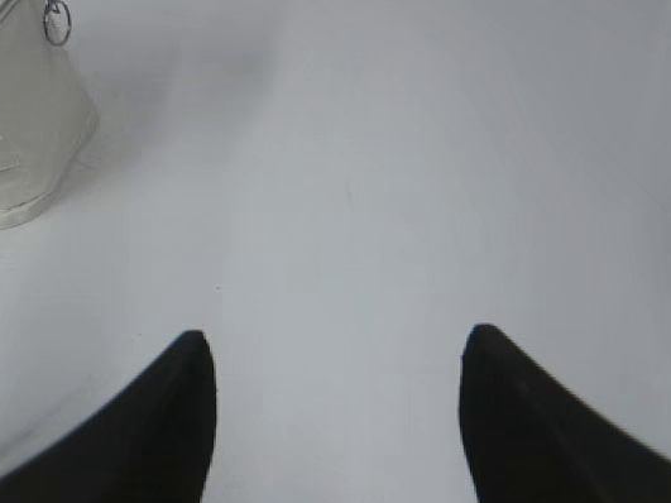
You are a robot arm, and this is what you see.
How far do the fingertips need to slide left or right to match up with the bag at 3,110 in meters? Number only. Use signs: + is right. -0.186
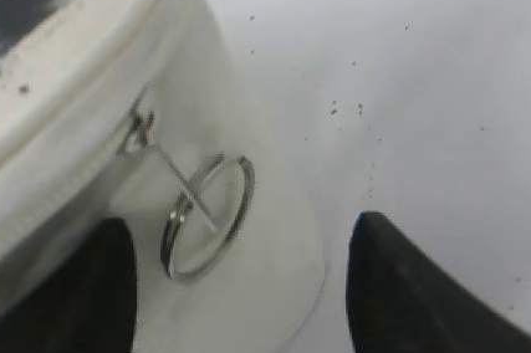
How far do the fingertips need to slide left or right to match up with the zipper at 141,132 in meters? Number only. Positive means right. -0.017
